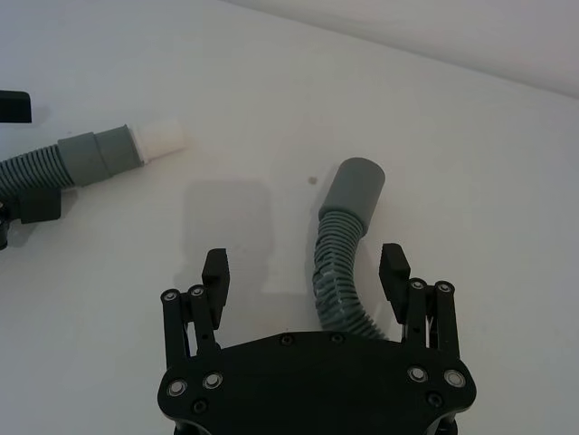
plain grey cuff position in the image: (355, 187)
